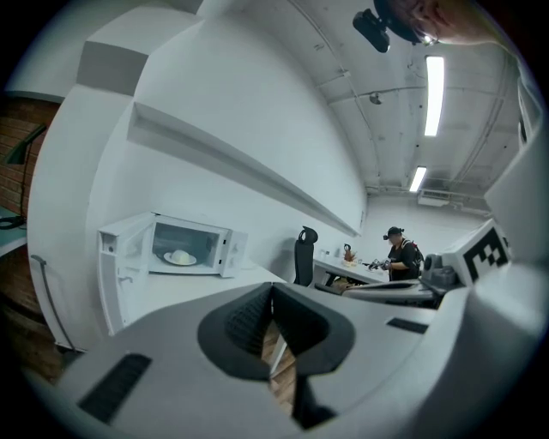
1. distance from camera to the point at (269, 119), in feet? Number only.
2.7
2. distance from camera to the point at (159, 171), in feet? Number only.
1.8
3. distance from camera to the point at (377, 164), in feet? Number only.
7.4
